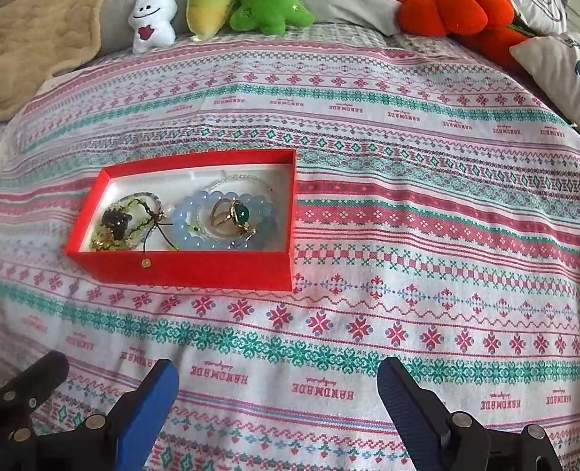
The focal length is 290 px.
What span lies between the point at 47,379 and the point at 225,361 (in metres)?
0.12

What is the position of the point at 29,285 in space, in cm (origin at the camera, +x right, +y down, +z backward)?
(-27.3, 3.7, -21.0)

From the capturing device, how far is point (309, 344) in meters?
0.19

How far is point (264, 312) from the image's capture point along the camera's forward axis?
0.20m

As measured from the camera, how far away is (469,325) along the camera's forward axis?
7.30 inches

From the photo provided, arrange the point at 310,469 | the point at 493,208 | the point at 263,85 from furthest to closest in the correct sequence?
the point at 263,85 → the point at 493,208 → the point at 310,469

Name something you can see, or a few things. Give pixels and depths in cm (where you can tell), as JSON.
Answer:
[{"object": "green stone", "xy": [238, 215], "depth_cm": 19.8}, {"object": "black charm", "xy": [121, 221], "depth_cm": 20.3}, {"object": "bedspread", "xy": [418, 235], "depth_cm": 22.8}, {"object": "thin chain", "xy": [239, 176]}, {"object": "pale blue bead bracelet", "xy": [190, 212]}, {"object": "orange pumpkin cushion", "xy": [451, 7]}]

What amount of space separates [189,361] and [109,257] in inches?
3.76

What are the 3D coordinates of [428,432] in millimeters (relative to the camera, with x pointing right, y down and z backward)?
(40, 52, -60)

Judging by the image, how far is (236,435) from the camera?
5.85 inches

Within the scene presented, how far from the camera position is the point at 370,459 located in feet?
0.45

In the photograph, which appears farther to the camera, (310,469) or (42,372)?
(310,469)

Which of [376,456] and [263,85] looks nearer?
[376,456]

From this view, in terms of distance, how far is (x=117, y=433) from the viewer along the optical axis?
0.177 ft

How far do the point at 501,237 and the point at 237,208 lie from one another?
24.1 centimetres

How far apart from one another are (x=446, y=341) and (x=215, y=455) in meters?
0.18

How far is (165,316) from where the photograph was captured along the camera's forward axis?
20.1cm

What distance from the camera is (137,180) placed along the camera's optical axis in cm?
23.3
